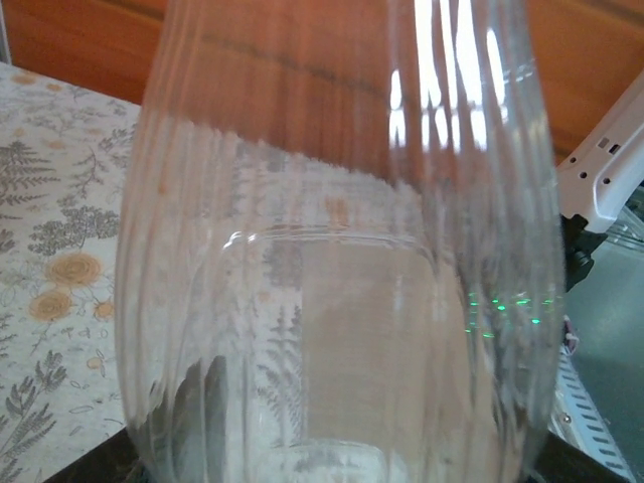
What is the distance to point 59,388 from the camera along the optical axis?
0.258 metres

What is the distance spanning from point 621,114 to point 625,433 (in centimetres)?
30.3

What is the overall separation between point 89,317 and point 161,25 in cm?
47.5

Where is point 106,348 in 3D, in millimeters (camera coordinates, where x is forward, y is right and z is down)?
(289, -161, 80)

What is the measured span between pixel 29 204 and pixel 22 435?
23.3 cm

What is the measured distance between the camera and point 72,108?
1.762ft

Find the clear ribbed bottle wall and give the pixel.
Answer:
(331, 262)

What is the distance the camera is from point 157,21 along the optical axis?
578 mm

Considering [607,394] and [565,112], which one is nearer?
[607,394]

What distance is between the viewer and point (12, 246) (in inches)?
13.11

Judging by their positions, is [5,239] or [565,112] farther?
[565,112]

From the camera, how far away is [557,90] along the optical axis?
1.918 ft

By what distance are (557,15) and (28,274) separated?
67.5 cm

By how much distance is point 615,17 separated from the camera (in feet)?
1.667

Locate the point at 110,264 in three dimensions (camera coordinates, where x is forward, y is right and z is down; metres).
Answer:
(0.350, -0.191, 0.021)

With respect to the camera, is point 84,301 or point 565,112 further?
point 565,112

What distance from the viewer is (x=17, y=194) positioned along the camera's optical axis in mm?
380

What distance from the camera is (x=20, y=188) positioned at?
0.388 m
